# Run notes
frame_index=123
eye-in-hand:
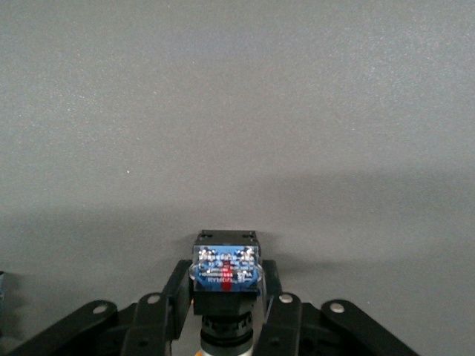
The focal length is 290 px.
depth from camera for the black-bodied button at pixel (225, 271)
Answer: 14.0 cm
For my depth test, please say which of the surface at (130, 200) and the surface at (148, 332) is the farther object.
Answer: The surface at (130, 200)
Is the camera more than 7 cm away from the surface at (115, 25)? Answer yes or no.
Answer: Yes
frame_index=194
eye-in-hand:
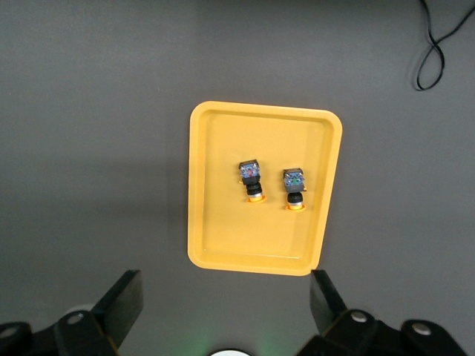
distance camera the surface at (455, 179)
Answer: 54.2 cm
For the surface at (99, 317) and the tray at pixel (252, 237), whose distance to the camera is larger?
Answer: The tray at pixel (252, 237)
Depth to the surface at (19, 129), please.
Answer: 54.3 cm
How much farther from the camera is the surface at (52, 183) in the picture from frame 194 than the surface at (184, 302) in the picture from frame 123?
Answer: 43.2 cm
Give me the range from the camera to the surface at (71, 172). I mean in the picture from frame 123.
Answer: 16.5 cm
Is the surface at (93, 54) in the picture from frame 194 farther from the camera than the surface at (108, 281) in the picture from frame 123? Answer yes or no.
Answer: Yes
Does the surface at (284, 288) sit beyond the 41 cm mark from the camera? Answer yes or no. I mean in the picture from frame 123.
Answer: No
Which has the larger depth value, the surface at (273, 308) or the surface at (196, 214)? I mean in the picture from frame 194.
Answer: The surface at (273, 308)
